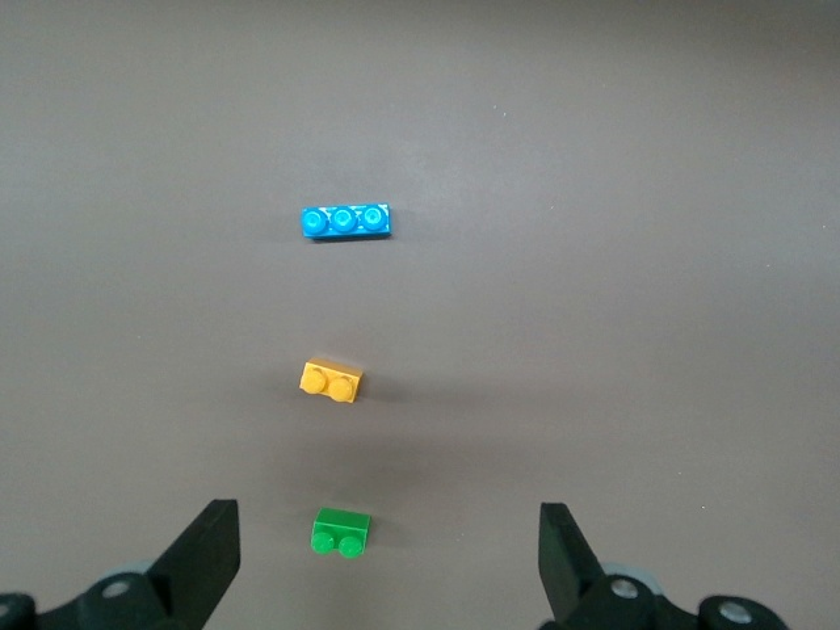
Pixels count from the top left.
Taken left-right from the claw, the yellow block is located 100 millimeters left.
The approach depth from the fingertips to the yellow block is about 397 millimeters.
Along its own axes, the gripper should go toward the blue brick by 98 millimeters left and 133 millimeters up.
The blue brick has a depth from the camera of 538 millimeters.
